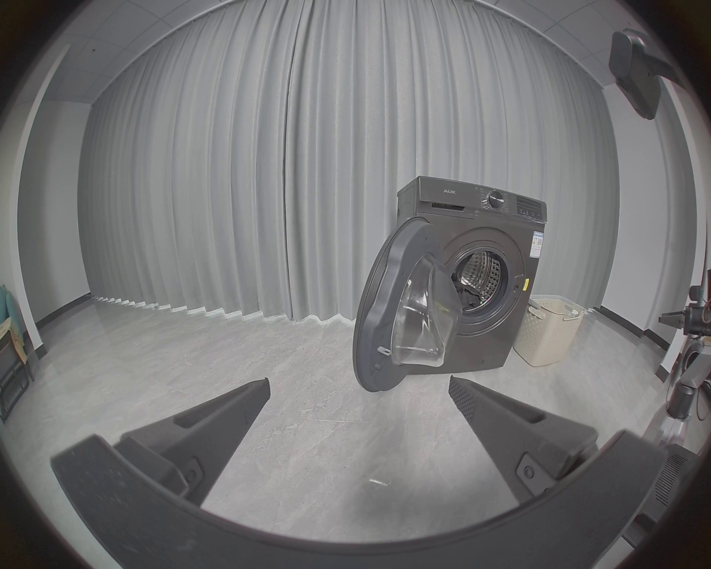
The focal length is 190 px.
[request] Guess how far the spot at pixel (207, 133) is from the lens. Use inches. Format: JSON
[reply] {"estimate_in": 34.9}
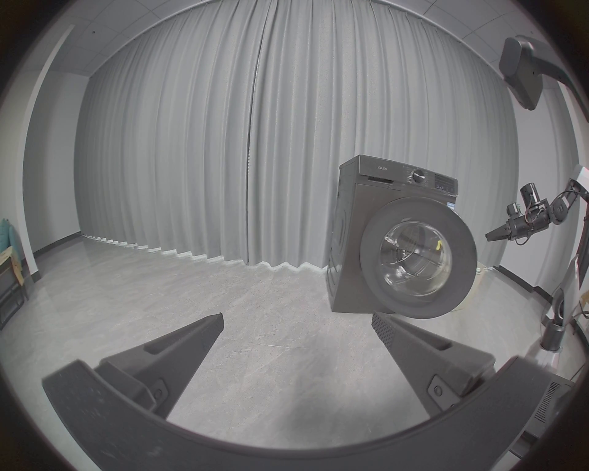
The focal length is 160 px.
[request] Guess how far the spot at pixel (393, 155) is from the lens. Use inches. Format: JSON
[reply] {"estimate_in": 41.2}
